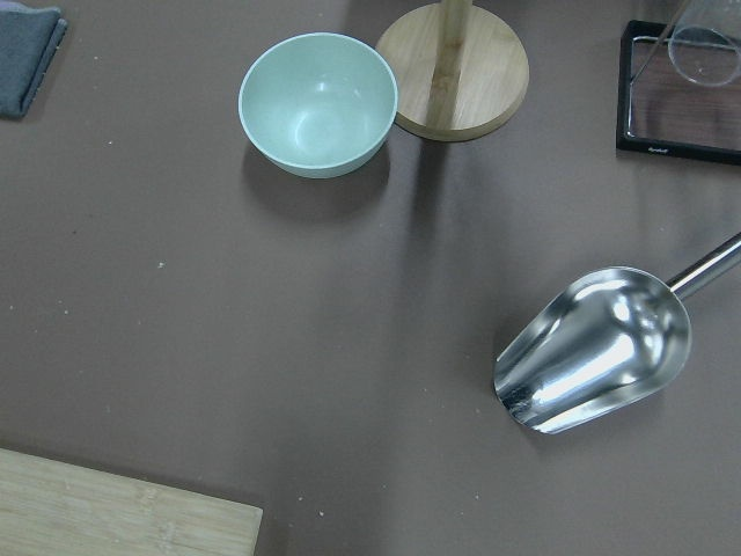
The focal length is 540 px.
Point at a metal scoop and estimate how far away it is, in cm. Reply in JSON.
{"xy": [610, 341], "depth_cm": 40.6}
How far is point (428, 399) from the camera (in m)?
0.425
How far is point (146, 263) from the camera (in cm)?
46.9
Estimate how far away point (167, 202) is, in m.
0.486
